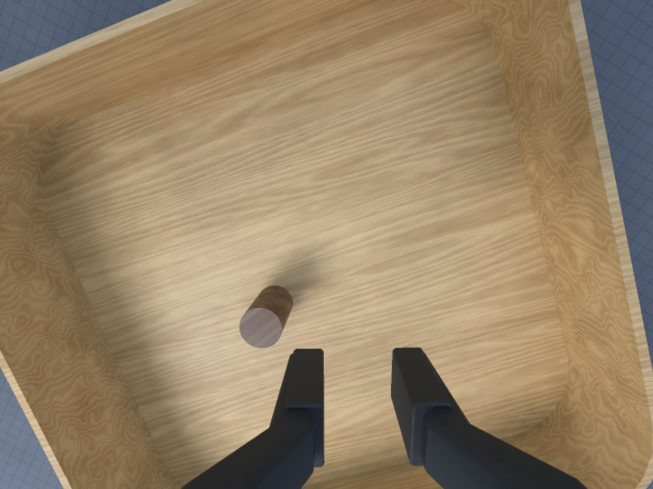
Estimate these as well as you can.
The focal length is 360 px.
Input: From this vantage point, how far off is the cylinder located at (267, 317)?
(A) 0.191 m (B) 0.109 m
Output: (A) 0.191 m
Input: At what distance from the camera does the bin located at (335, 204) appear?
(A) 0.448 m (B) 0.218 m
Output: (B) 0.218 m
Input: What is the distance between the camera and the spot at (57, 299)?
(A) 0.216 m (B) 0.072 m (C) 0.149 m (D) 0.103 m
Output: (A) 0.216 m
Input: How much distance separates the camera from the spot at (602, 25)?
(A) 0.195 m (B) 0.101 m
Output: (A) 0.195 m
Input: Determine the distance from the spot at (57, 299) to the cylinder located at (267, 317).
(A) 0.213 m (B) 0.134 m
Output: (B) 0.134 m
